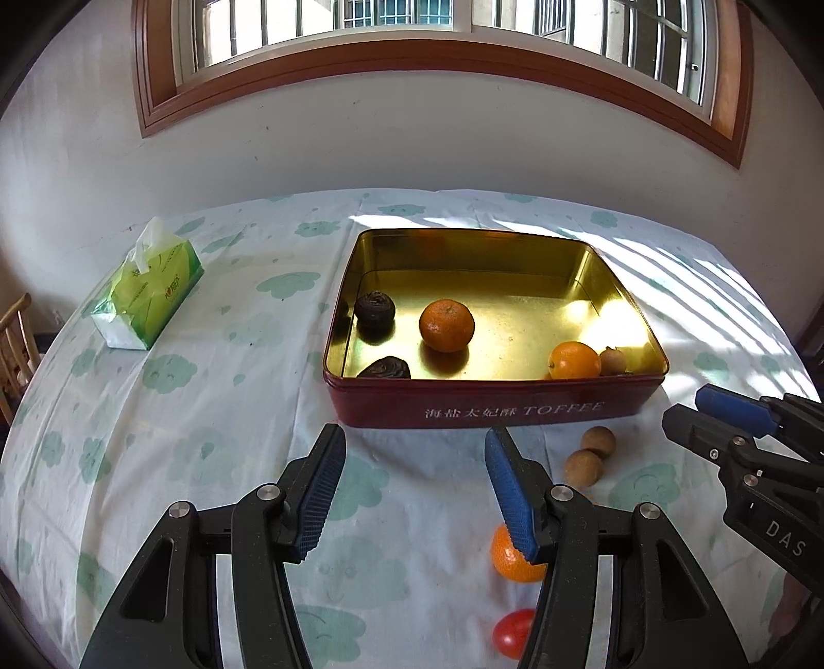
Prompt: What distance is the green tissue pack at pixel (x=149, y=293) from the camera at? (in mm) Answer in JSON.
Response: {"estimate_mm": 241}

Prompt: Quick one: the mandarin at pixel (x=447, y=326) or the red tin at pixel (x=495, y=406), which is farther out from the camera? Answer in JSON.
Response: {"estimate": "mandarin"}

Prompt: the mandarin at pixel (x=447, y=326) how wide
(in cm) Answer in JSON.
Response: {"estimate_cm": 4.1}

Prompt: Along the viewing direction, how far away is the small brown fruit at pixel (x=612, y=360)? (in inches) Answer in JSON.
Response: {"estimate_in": 8.5}

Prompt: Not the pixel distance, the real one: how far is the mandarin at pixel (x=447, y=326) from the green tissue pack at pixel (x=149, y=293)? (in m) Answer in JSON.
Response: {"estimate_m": 0.303}

